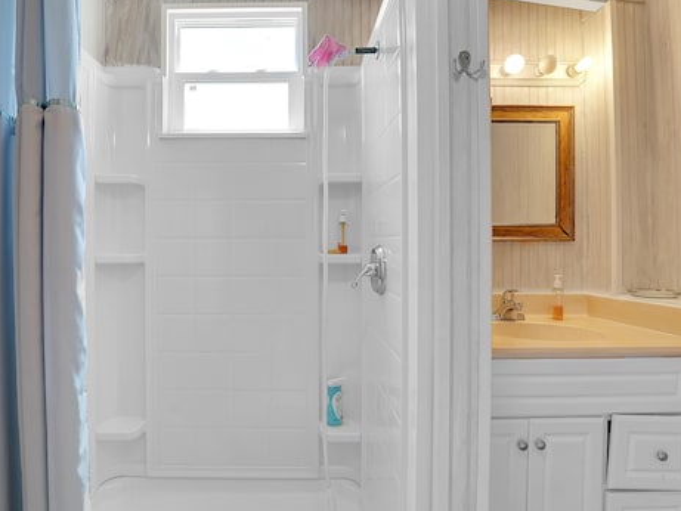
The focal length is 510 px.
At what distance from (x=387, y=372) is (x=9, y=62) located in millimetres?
1222

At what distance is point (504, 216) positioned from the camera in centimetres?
217

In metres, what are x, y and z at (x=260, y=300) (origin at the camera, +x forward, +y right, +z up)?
(2.17, -0.34, -0.19)

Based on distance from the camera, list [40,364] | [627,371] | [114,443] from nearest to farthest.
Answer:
[40,364], [627,371], [114,443]

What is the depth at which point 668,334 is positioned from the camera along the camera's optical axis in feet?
5.80

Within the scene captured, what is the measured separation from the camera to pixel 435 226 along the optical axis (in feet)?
3.57

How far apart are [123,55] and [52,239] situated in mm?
1532

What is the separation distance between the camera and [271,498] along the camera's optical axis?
203cm

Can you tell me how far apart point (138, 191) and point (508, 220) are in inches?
61.8

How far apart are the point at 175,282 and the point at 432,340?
1.36 m

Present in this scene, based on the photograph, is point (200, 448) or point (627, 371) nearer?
point (627, 371)

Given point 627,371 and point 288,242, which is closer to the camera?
point 627,371

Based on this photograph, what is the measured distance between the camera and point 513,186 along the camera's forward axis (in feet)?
7.16

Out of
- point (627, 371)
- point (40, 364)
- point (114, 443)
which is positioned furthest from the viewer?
point (114, 443)

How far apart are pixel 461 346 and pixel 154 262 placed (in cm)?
147

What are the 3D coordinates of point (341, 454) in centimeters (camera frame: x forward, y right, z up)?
(221, 0, -84)

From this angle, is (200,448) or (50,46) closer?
(50,46)

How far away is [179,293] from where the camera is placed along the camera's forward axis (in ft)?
6.99

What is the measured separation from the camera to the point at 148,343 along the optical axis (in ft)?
6.95

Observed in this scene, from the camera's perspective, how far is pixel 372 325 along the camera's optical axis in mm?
1815

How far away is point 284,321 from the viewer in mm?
2176

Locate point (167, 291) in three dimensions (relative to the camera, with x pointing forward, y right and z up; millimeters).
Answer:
(2126, -738, -154)

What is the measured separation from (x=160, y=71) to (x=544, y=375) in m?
1.88
